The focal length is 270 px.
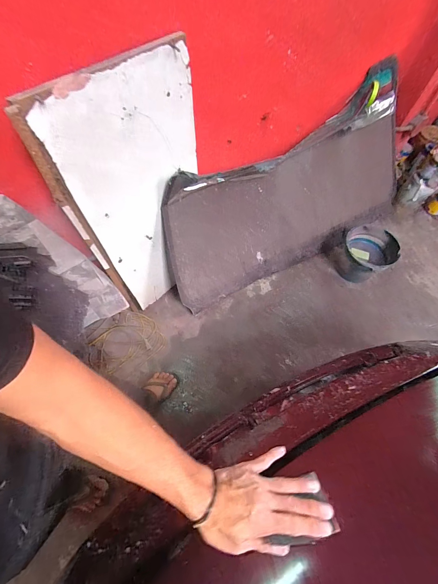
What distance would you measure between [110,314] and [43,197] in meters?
0.542

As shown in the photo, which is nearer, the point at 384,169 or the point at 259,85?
the point at 259,85

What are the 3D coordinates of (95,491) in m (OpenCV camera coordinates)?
(-0.484, 0.778, 1.044)

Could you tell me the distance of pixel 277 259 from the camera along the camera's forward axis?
1.428m

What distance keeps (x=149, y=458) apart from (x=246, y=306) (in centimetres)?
113.6

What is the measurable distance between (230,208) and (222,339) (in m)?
0.639

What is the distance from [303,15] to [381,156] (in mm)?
701

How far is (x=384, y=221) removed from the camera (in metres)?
1.354

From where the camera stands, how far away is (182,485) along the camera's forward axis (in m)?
0.340

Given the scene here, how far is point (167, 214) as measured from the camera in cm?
100.5

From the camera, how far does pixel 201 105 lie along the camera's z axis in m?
0.873

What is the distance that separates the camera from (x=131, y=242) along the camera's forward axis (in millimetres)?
1018

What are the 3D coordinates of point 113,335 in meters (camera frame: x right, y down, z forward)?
(-0.524, 0.218, 1.324)

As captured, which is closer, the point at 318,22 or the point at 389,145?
the point at 318,22

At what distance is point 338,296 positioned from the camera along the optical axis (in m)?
1.434

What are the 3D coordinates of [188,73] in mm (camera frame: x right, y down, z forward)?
(-77, -552, 676)

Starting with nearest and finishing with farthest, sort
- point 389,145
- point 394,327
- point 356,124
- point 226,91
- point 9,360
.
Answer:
point 9,360 < point 226,91 < point 356,124 < point 389,145 < point 394,327

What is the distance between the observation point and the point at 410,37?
0.874 m

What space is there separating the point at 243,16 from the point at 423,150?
123.9 centimetres

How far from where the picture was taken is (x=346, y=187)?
1279mm

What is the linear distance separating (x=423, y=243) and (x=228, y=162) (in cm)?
108.1

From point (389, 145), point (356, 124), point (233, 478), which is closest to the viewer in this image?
point (233, 478)

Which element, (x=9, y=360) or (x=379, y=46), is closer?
(x=9, y=360)
